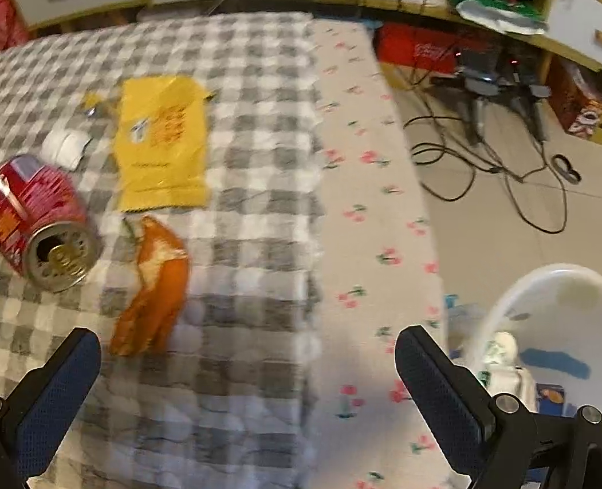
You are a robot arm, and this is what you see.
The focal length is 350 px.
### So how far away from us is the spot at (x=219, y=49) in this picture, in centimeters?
28.0 cm

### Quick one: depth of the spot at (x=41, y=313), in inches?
6.3 in

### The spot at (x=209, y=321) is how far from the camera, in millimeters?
167 mm

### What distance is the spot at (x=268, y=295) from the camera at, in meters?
0.175 m

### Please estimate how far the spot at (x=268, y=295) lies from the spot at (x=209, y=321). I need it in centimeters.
3.2 cm

